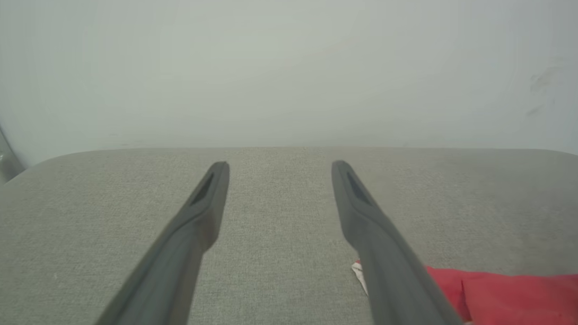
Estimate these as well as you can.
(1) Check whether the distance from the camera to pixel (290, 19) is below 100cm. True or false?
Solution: True
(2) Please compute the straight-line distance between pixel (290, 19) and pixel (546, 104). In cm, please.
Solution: 73.4cm
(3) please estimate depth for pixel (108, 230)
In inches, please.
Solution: 11.4in
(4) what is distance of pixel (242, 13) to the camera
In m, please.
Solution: 0.519m
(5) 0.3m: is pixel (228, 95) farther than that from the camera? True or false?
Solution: True
